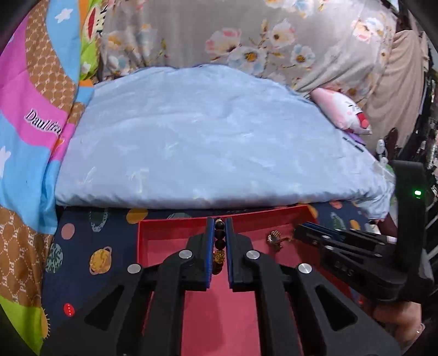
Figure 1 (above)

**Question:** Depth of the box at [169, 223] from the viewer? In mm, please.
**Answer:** 184 mm.

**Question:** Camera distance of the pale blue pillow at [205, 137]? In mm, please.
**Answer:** 338 mm.

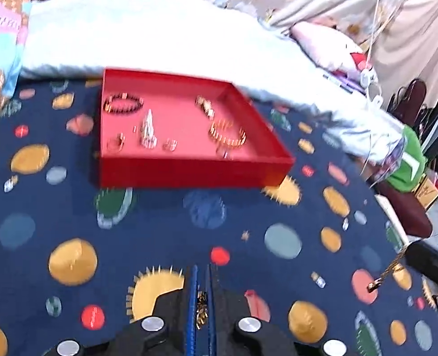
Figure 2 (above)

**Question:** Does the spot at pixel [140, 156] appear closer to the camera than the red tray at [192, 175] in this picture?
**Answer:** Yes.

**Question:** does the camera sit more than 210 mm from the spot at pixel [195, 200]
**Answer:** Yes.

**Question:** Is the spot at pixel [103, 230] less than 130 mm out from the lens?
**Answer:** No.

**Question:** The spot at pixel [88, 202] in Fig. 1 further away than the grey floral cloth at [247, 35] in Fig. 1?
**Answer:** No.

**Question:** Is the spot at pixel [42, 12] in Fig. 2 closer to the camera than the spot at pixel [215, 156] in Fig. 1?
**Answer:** No.

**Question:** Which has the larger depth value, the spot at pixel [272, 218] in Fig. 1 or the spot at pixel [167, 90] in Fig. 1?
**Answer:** The spot at pixel [167, 90] in Fig. 1.

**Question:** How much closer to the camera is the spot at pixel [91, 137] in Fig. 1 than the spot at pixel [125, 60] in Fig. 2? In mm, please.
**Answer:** 206 mm.

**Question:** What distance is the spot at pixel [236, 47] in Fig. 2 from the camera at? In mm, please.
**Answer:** 796 mm.

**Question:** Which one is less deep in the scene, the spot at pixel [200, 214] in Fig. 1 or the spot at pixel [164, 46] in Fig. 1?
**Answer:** The spot at pixel [200, 214] in Fig. 1.

